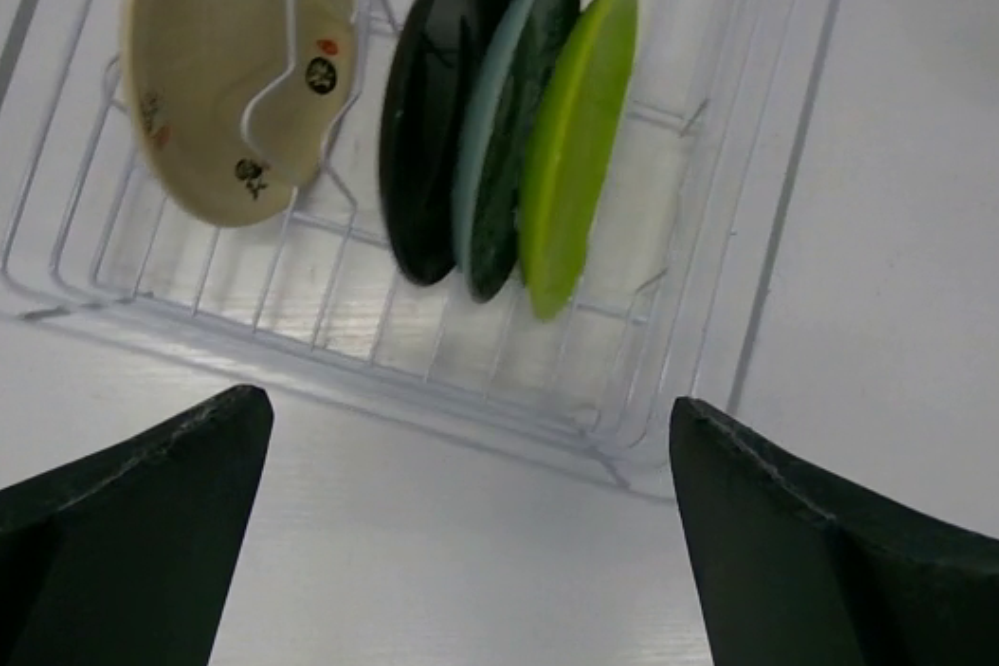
If the tan plate at [239, 44] were picked up and set down at the black plate at [438, 111], it would have traveled across the image to the right.
Relative to the grey-green plate at [505, 129], the dish rack at [692, 243] is on the right in the image.
Horizontally, the lime green plate at [575, 139] falls on this side of the gripper in the photo: right
